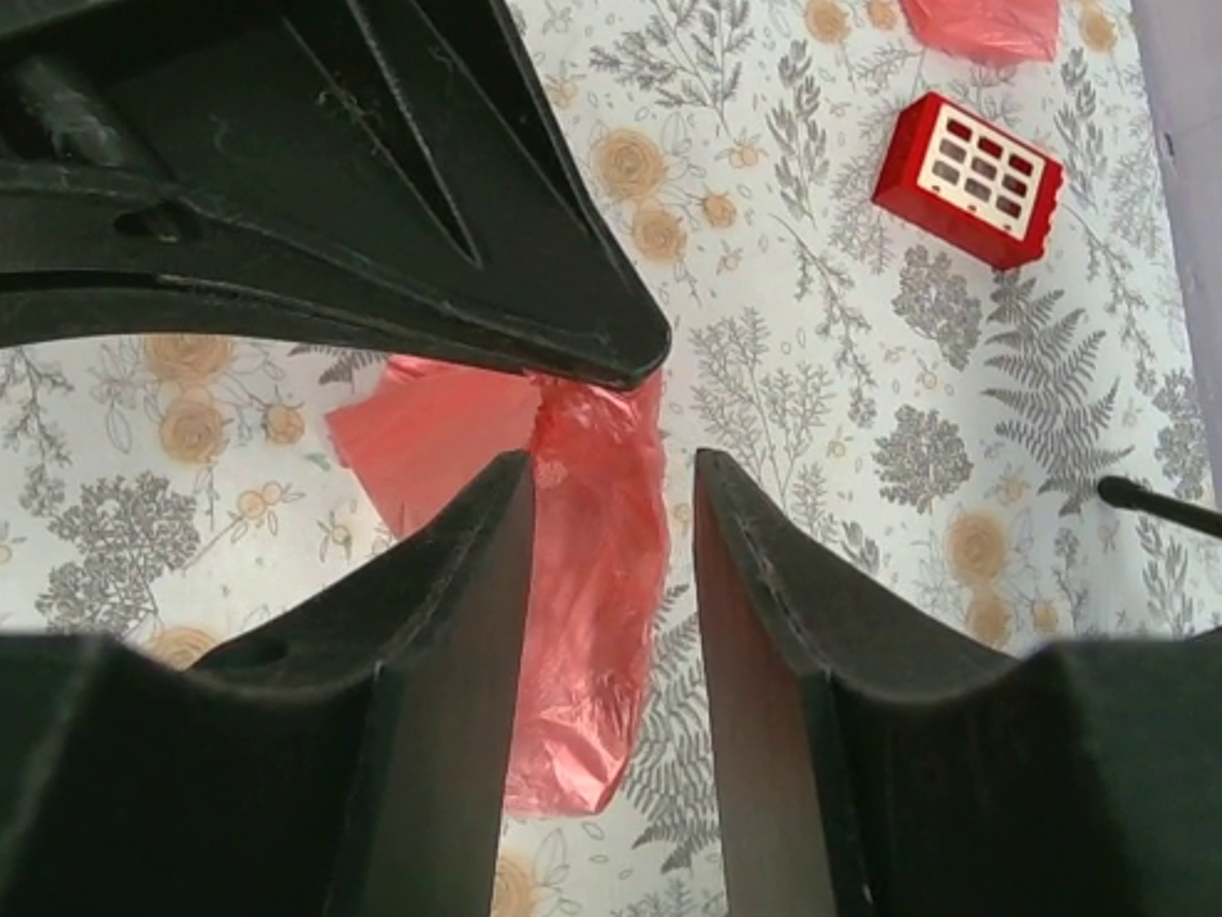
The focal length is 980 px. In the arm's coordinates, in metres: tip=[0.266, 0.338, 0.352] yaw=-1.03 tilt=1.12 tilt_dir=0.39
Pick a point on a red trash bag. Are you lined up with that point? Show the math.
Red trash bag: pixel (439, 420)
Spot straight below the gripper: (575, 481)
Gap right in the image ~ 0.010 m, after correcting for the viewing angle (in raw pixels, the point is left of the landing spot)
Gap up in the image ~ 0.052 m
Image right, in the arm's axes = (cos(yaw), sin(yaw)) = (cos(-1.03), sin(-1.03)) = (0.515, -0.857)
Image up, in the arm's axes = (-sin(yaw), cos(yaw)) = (0.857, 0.515)
Move = gap right * image right + gap up * image up = 0.010 * (0.515, -0.857) + 0.052 * (0.857, 0.515) = (0.050, 0.018) m
Goal = tip + move = (0.266, 0.338) + (0.050, 0.018) = (0.316, 0.356) m
Distance to move = sqrt(0.050**2 + 0.018**2) = 0.053 m
Lined up (within 0.02 m)? 0.053 >= 0.02, so no
